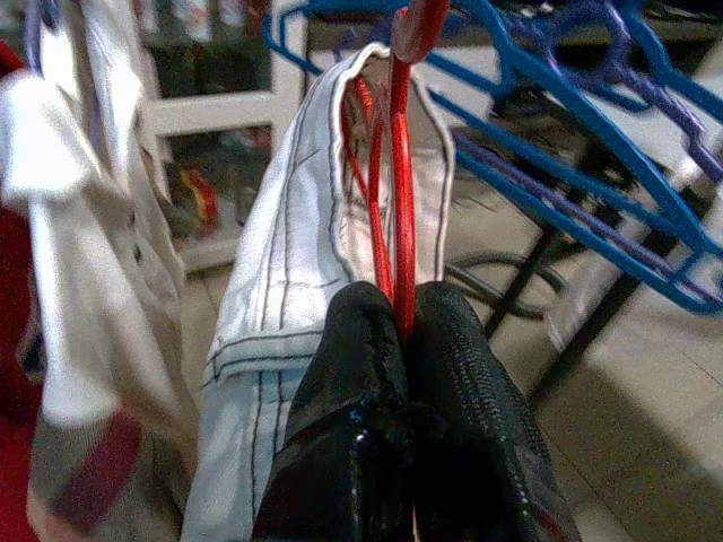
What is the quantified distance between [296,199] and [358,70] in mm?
52

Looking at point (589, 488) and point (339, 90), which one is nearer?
point (339, 90)

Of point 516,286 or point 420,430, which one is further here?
point 516,286

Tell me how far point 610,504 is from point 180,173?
3.571 feet

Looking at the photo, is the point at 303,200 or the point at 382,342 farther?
the point at 303,200

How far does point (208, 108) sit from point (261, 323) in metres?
0.844

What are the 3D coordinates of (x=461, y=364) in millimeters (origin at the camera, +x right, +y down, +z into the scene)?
(15, 14, 67)

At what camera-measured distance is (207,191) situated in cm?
100.7

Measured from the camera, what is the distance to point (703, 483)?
0.921 m

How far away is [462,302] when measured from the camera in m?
0.084

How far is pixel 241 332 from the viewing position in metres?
0.132

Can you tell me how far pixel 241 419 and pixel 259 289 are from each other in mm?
38

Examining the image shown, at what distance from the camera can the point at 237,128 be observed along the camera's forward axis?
0.948 meters

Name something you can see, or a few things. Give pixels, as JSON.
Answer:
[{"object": "red hanger", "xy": [400, 171]}]

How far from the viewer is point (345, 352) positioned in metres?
0.068

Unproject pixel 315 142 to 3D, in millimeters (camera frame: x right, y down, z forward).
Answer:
(-16, -44, 161)

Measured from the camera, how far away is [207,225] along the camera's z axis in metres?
1.070

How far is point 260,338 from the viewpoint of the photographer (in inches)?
5.12
